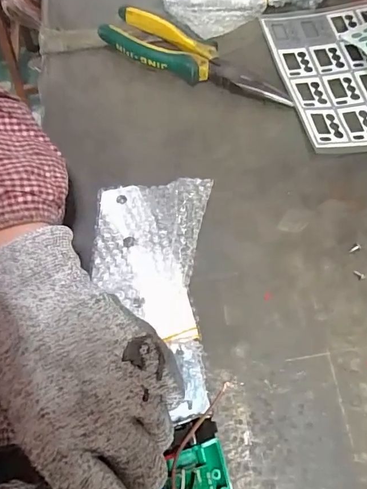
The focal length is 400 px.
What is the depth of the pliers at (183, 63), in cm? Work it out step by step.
Edge pixels: (103, 24), (293, 107)
Actual size across the view ≈ 19.5 cm
Size in pixels = √((293 - 103)² + (107 - 24)²) = 207 px
Depth = focal length · actual size / size in pixels = 400 · 19.5 / 207 = 37.7 cm
